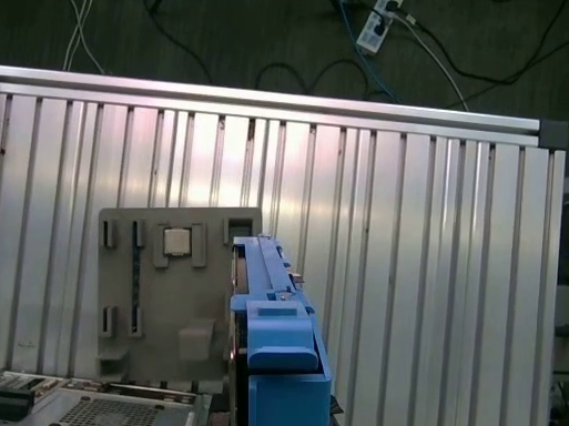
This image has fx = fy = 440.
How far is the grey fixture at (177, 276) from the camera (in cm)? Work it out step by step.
Actual size: about 22.8 cm
Opposite edges: (173, 387), (181, 208)
Size in the image = sqrt((181 - 173)^2 + (387 - 208)^2) = 179 px
Distance = focal length * actual size / size in the image = 440 * 22.8 / 179 = 56.0 cm
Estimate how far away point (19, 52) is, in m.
1.433
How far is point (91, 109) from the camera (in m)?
0.572
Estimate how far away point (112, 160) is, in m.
0.571
